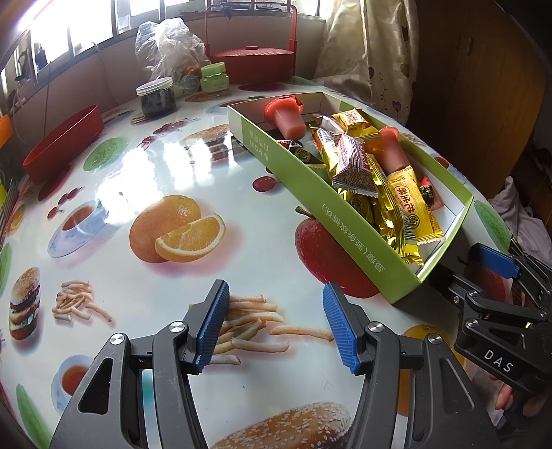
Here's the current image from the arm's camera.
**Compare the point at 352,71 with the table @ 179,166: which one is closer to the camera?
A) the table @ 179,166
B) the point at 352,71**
A

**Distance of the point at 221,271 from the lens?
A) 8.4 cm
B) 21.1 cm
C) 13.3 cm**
C

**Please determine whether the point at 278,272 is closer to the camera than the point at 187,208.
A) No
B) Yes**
B

